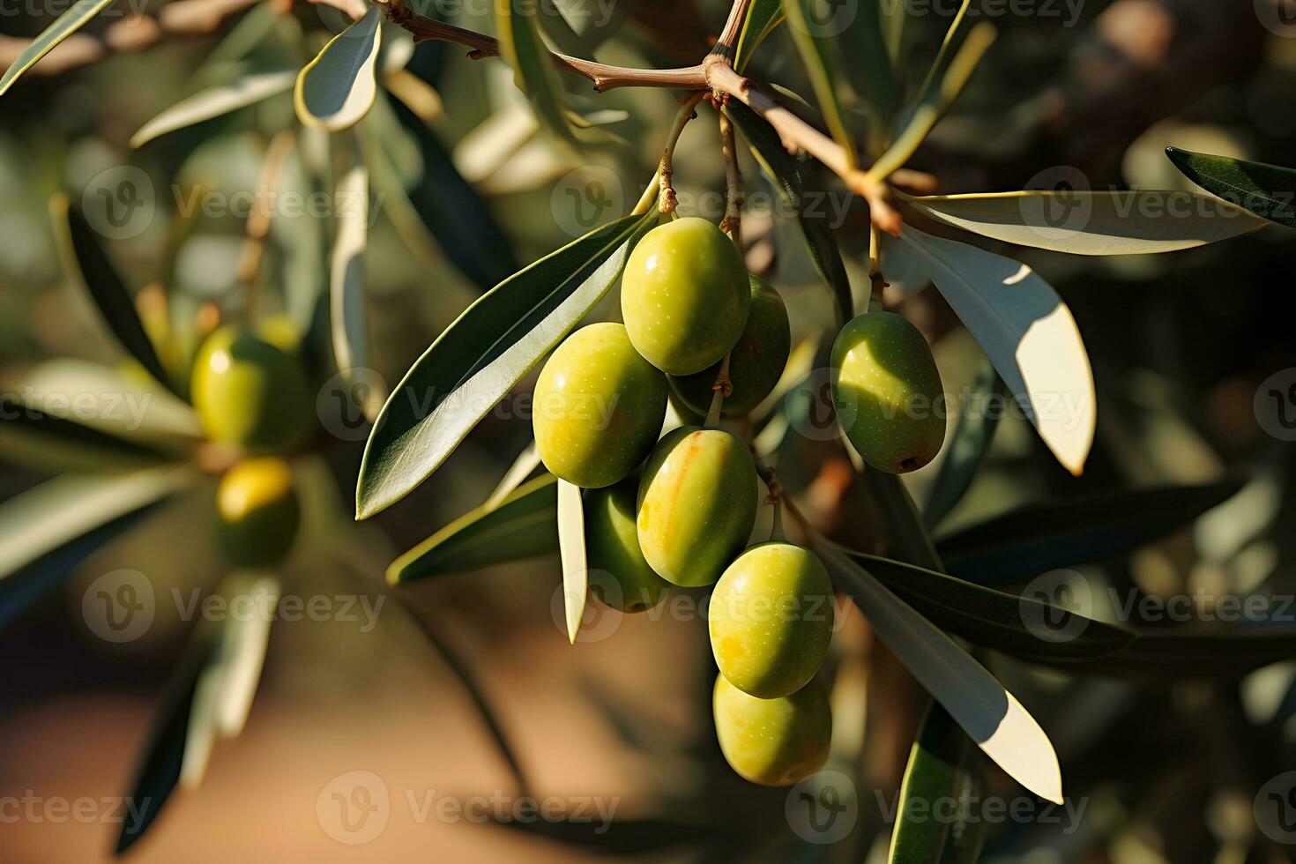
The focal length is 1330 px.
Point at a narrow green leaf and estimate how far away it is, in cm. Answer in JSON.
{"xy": [1094, 220], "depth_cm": 17.7}
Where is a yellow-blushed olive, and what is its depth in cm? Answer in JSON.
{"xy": [596, 407], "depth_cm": 17.5}
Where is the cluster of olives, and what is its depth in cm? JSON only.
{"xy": [696, 486], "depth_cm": 17.6}
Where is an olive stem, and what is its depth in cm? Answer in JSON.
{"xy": [731, 184], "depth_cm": 18.2}
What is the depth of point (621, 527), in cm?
19.2
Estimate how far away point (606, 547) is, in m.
0.192
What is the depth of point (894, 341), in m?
0.178
